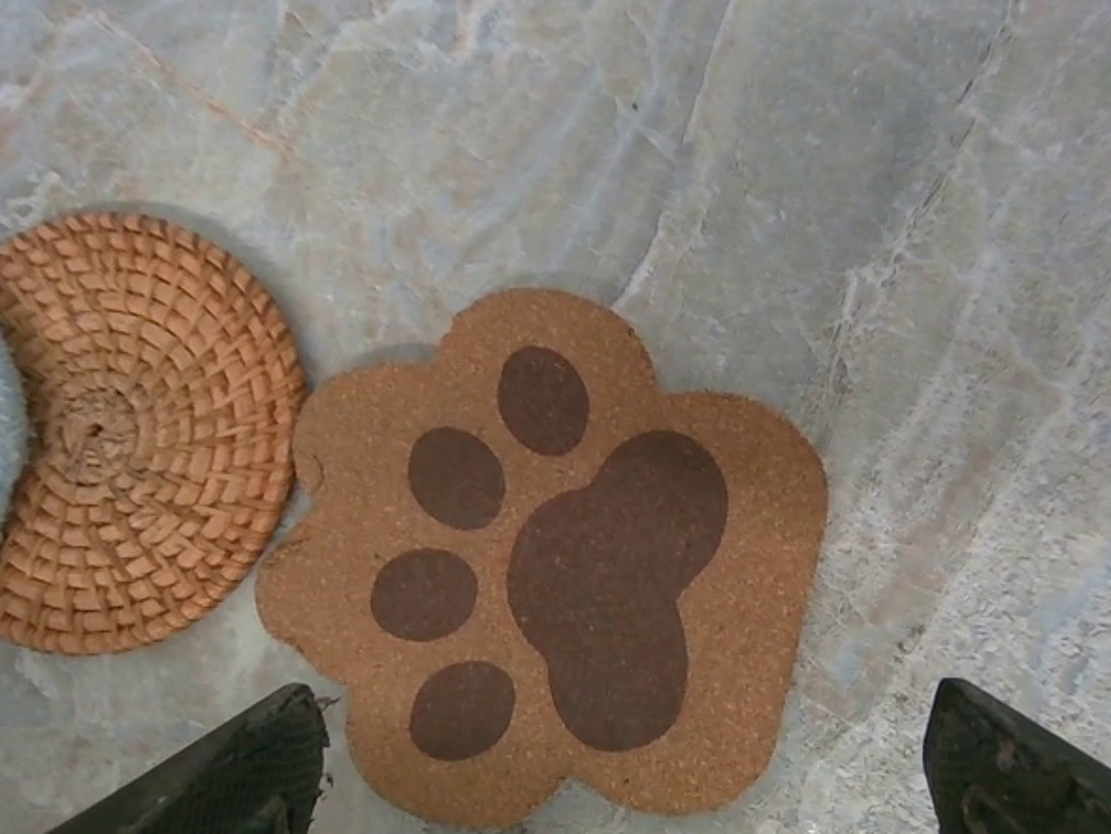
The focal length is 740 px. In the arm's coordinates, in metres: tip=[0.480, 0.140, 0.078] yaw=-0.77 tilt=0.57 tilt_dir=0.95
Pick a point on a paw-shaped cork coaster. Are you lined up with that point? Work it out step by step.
Paw-shaped cork coaster: pixel (547, 569)
Going straight down, the gripper lands at: (653, 647)
Gap right in the image ≈ -0.023 m
Gap up in the image ≈ 0.017 m
Image right, in the arm's axes = (cos(yaw), sin(yaw)) = (cos(-0.77), sin(-0.77)) = (0.718, -0.696)
Image up, in the arm's axes = (-sin(yaw), cos(yaw)) = (0.696, 0.718)
Move = gap right × image right + gap up × image up = -0.023 × (0.718, -0.696) + 0.017 × (0.696, 0.718) = (-0.005, 0.028) m
Target = tip + move = (0.480, 0.140) + (-0.005, 0.028) = (0.475, 0.168) m
Distance to move = √((-0.005)² + 0.028²) = 0.028 m
Lined up (within 0.02 m)? 0.028 ≥ 0.02, so no
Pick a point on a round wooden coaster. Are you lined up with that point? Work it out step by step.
Round wooden coaster: pixel (153, 349)
Going straight down, the gripper lands at: (653, 647)
Gap right in the image ≈ -0.118 m
Gap up in the image ≈ 0.069 m
Image right, in the arm's axes = (cos(yaw), sin(yaw)) = (cos(-0.77), sin(-0.77)) = (0.718, -0.696)
Image up, in the arm's axes = (-sin(yaw), cos(yaw)) = (0.696, 0.718)
Move = gap right × image right + gap up × image up = -0.118 × (0.718, -0.696) + 0.069 × (0.696, 0.718) = (-0.037, 0.132) m
Target = tip + move = (0.480, 0.140) + (-0.037, 0.132) = (0.443, 0.272) m
Distance to move = √((-0.037)² + 0.132²) = 0.137 m
Lined up (within 0.02 m)? 0.137 ≥ 0.02, so no
